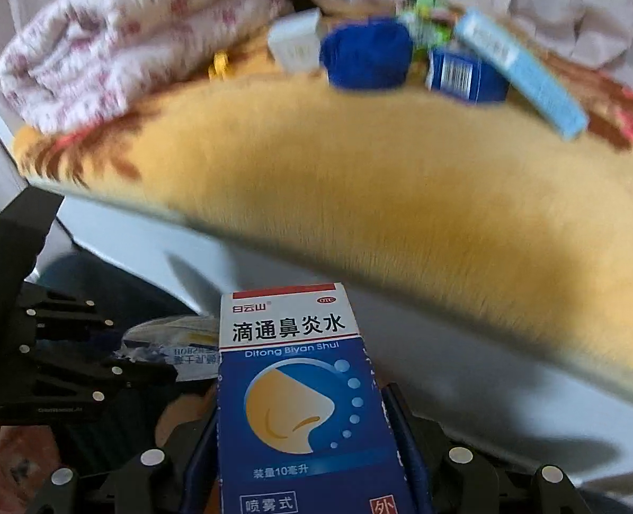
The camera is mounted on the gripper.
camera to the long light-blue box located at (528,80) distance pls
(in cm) 21.0
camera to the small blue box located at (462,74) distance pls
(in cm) 25.3
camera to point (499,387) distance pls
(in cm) 25.6
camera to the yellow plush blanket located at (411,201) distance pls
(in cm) 16.1
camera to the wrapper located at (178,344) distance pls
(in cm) 20.1
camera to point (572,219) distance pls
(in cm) 13.0
